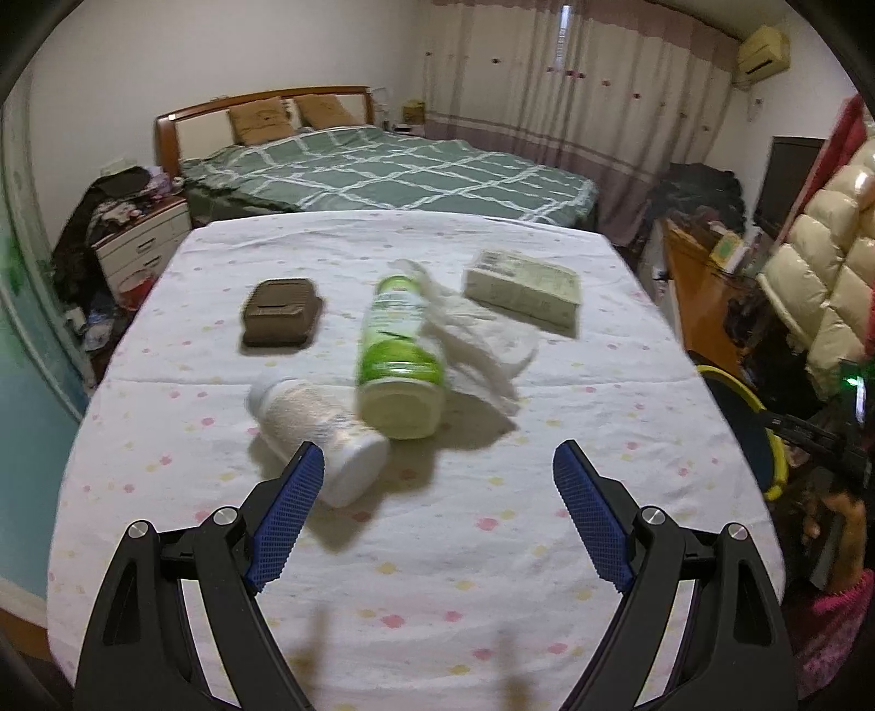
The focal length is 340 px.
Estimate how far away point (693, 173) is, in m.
1.588
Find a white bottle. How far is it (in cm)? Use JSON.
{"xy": [311, 431], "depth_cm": 15.7}
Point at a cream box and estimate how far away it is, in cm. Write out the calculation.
Position in the image: (521, 289)
Edges: (467, 267), (580, 305)
Apparent span = √((580 − 467)² + (305 − 267)²) = 119 px
Physical span ≈ 11.5 cm
Depth = focal length × physical span ÷ apparent span = 340 × 11.5 ÷ 119 = 32.9 cm
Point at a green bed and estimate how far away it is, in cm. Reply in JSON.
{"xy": [382, 169], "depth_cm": 138.1}
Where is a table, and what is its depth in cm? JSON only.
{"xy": [437, 573], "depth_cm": 15.1}
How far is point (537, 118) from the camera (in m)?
2.325
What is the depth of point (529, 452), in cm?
21.2
